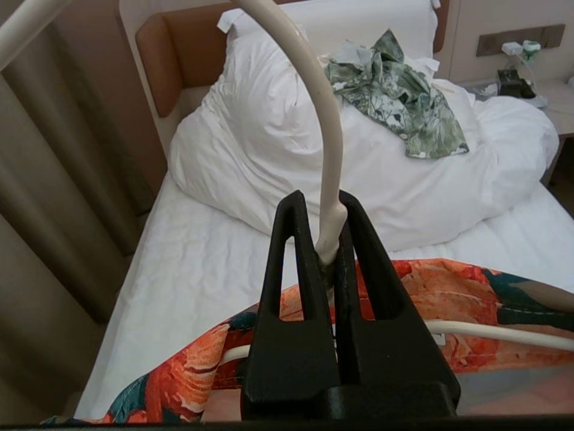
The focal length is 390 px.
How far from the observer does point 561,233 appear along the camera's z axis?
0.980 metres

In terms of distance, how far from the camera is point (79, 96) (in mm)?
1739

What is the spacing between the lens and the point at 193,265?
102.2 centimetres

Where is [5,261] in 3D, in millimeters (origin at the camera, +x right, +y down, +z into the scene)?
(-774, 128, 1057)

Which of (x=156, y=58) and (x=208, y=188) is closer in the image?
(x=208, y=188)

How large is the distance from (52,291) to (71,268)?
0.211m

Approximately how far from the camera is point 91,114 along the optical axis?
5.884 feet

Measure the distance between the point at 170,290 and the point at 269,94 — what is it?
1.746 ft

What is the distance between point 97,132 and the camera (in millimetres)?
1845

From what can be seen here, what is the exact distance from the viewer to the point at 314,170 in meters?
0.962

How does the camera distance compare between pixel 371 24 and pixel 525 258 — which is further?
pixel 371 24

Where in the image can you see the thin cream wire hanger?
[333,149]

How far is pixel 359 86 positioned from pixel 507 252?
1.774 ft

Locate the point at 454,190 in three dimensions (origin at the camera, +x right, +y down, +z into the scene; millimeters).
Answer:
(407, -60, 949)

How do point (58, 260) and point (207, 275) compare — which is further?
point (58, 260)

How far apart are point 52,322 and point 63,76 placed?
1089mm

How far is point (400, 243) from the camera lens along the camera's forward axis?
977 mm

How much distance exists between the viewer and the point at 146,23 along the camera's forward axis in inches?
56.59
